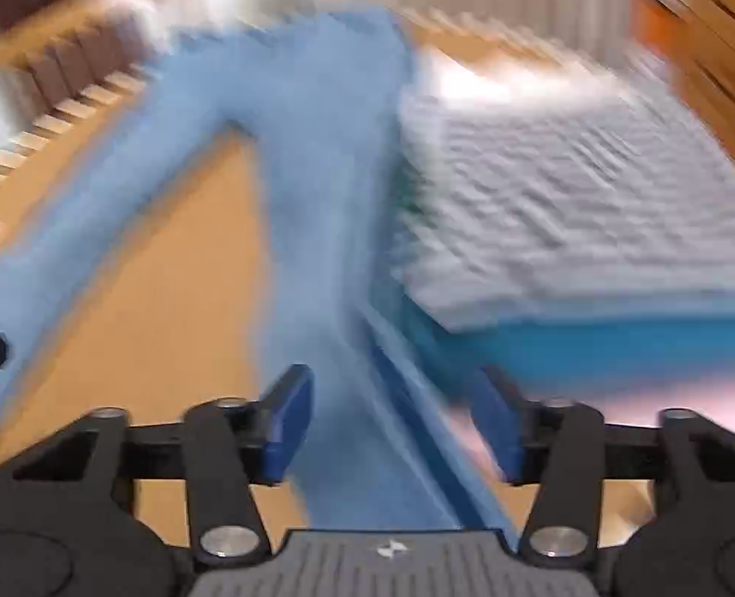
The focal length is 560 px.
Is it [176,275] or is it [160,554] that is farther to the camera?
[176,275]

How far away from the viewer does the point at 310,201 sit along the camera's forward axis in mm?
435

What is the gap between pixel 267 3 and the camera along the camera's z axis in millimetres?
1315

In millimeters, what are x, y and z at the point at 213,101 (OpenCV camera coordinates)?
(-184, -227, 609)

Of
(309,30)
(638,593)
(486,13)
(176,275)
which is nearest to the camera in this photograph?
(638,593)

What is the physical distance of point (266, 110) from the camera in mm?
568

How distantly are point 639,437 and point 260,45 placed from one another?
2.459 ft

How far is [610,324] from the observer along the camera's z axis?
0.823 feet

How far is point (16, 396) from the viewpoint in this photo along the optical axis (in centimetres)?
39.4

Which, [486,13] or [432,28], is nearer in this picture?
[432,28]

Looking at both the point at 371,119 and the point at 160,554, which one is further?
the point at 371,119

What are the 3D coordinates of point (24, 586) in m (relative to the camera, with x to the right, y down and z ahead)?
(-0.038, 0.032, 0.047)

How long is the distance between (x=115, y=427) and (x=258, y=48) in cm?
72.1

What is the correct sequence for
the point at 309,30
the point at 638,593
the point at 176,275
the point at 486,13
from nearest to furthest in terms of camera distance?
1. the point at 638,593
2. the point at 176,275
3. the point at 309,30
4. the point at 486,13

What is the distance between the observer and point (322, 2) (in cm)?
131.1

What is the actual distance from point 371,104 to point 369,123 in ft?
0.131

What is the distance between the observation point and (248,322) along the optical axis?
15.16 inches

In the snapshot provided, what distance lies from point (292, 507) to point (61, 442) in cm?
22.9

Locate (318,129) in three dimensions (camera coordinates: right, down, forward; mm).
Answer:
(-48, -159, 513)

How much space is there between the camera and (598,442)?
0.082 m

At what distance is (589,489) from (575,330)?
19.7cm

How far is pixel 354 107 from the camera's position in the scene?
52.8 centimetres

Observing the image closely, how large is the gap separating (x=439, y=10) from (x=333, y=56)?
818 mm
